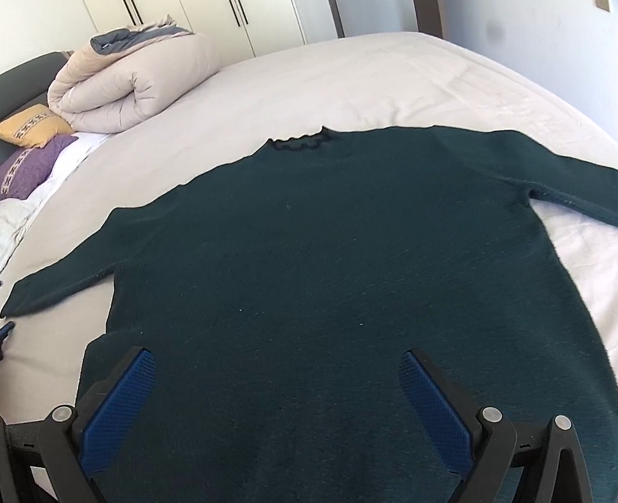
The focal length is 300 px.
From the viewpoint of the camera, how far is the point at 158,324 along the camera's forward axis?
291 mm

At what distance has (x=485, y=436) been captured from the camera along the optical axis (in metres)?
0.062

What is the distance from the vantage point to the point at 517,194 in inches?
12.59

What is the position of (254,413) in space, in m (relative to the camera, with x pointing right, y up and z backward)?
(-0.041, -0.128, -0.209)

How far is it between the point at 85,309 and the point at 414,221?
474mm

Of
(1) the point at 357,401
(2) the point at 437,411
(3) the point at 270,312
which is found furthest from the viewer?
(3) the point at 270,312

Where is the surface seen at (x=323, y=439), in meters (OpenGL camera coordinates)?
(0.014, -0.137, -0.188)

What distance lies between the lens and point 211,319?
0.285m

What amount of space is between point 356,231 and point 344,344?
13.9 centimetres

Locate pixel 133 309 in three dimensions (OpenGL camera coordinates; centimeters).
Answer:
(-21.4, -6.8, -31.5)

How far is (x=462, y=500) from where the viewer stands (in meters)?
0.041

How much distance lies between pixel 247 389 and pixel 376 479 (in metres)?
0.128

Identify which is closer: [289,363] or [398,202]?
[289,363]

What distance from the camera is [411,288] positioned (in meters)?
0.263

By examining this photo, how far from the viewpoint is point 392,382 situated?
0.678 feet

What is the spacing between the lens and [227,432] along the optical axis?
202 mm

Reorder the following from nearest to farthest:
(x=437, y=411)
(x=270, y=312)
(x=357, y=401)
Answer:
(x=437, y=411) → (x=357, y=401) → (x=270, y=312)

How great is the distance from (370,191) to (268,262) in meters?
0.159

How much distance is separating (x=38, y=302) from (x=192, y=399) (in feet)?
1.399

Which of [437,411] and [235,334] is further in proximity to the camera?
[235,334]

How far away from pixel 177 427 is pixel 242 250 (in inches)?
8.38

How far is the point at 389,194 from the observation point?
36.2 cm
